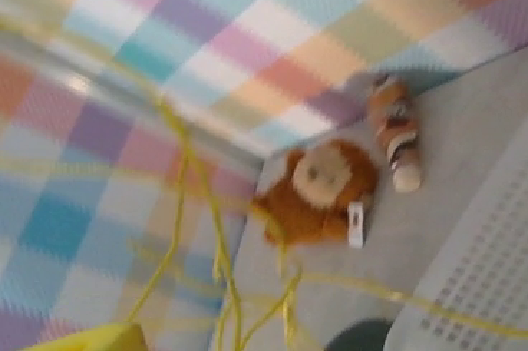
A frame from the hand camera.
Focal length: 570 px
If a horizontal line sweeps up the photo from its bottom edge, which would it touch first, the small bottle at (390, 106) or the brown teddy bear?
A. the small bottle
B. the brown teddy bear
B
If this photo were flipped left to right, which half would the small bottle at (390, 106) appear in, left or right?
A. left
B. right
A
For a person standing where the camera is and facing the same way, which hand, right or left, is nearer to the small bottle at (390, 106)?
A. left
B. right
B
